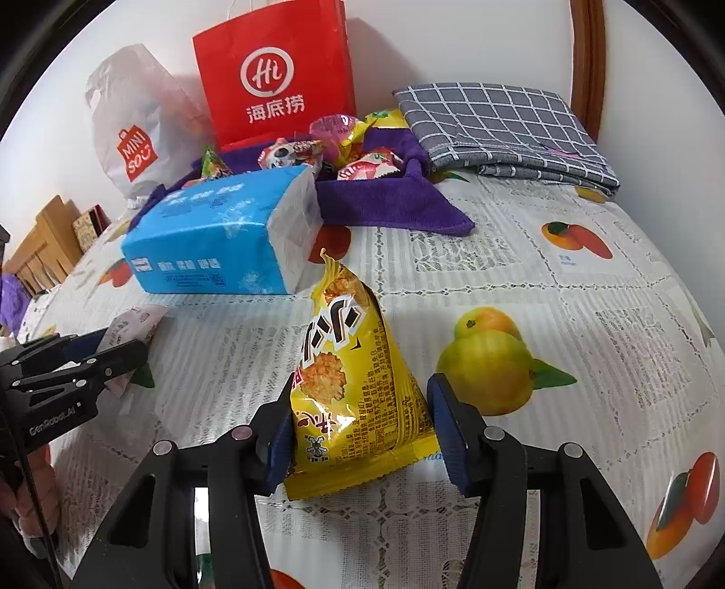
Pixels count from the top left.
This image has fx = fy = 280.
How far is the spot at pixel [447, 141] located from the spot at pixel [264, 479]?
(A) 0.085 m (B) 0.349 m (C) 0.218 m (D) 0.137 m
B

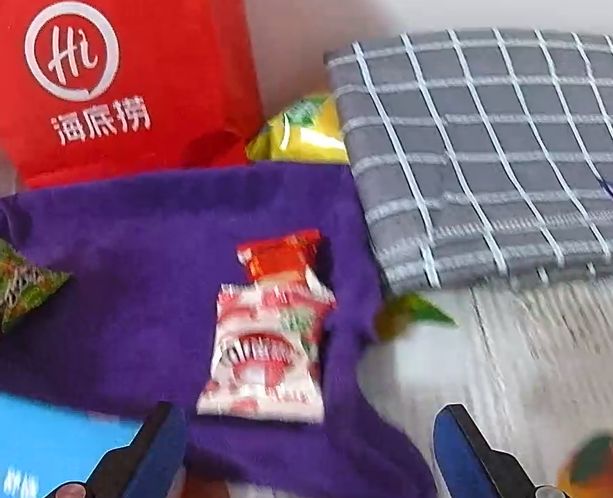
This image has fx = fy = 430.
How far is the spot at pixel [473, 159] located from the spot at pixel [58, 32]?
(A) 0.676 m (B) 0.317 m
B

